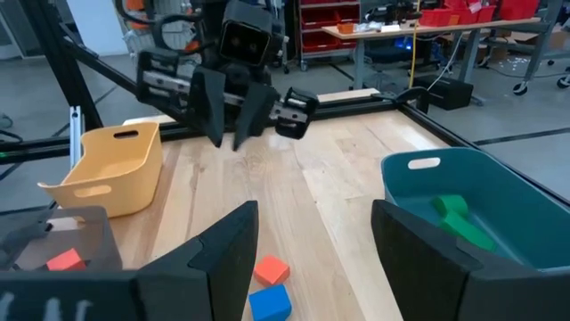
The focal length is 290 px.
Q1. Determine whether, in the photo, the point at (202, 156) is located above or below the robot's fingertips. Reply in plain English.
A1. In the photo, the point at (202, 156) is above the robot's fingertips.

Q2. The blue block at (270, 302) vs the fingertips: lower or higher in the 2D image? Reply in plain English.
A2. In the 2D image, the blue block at (270, 302) appears lower than the fingertips.

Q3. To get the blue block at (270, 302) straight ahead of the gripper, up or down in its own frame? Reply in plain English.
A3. In the tool frame, the vertical direction toward the blue block at (270, 302) is down.

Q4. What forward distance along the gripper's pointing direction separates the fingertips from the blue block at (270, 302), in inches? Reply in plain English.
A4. Along the gripper's pointing direction, the blue block at (270, 302) lies ahead of the fingertips by 4.8in.

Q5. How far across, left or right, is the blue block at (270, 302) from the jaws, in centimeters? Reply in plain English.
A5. The left-right offset of the blue block at (270, 302) with respect to the end effector is 2.6cm to the left.

